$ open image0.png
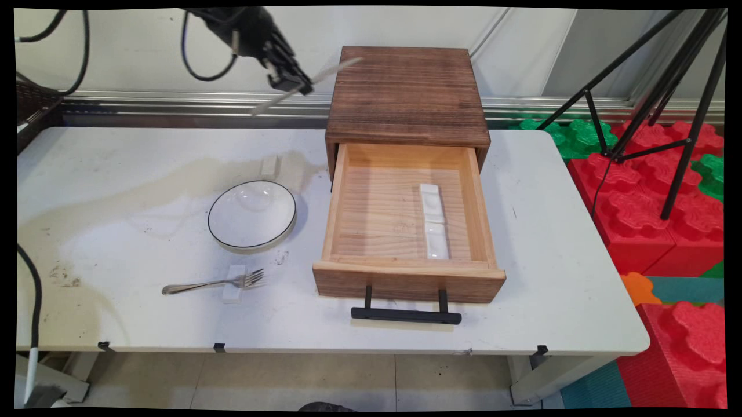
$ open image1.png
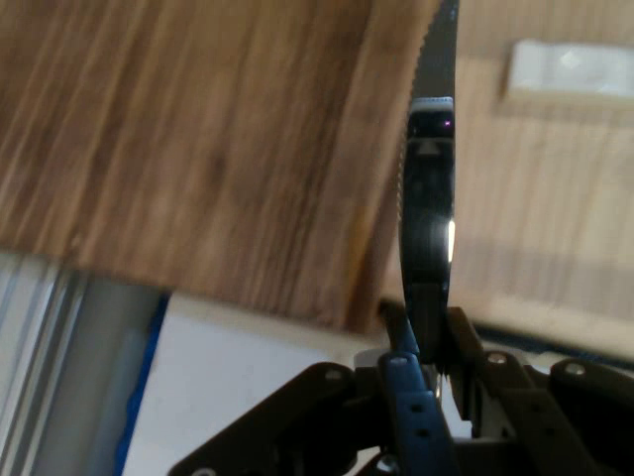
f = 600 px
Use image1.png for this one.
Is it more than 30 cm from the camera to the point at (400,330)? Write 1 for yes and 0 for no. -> 0
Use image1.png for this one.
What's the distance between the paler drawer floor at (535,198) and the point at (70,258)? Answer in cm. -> 34.1
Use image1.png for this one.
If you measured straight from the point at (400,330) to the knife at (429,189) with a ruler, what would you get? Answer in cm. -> 3.9
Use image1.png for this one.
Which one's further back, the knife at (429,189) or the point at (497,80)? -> point at (497,80)
